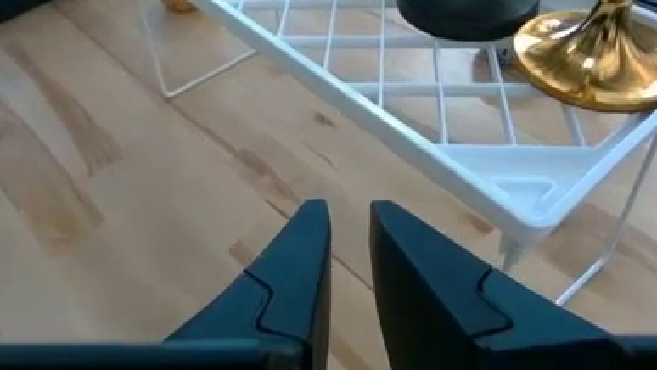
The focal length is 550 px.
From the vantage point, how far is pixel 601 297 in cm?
32.6

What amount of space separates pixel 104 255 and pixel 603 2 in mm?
317

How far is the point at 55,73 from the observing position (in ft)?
1.64

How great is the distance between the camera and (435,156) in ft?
0.64

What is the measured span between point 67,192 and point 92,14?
256 mm

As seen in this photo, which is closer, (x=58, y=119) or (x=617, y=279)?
(x=617, y=279)

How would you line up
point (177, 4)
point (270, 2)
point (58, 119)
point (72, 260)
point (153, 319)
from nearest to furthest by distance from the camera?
1. point (270, 2)
2. point (153, 319)
3. point (72, 260)
4. point (58, 119)
5. point (177, 4)

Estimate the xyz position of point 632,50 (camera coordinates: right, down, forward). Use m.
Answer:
(0.120, -0.054, 0.219)

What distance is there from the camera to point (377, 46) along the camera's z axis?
26.2cm

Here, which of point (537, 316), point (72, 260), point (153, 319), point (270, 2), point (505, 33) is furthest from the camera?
point (72, 260)

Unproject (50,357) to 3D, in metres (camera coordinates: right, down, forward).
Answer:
(-0.018, 0.011, 0.035)

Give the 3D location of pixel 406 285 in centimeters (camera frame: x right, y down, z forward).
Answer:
(1.2, 1.5, 8.6)

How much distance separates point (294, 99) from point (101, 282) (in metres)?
0.20

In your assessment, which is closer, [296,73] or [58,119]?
[296,73]

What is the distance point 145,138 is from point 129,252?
10.8 centimetres

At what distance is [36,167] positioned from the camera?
42.0 cm

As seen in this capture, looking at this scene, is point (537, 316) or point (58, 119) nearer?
point (537, 316)

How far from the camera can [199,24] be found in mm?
537

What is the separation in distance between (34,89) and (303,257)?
19.34 inches

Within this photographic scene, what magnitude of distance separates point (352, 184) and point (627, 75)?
0.21m

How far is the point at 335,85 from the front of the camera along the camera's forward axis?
230mm

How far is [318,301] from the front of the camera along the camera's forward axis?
0.229 ft

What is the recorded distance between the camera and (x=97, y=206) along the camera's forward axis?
390 mm
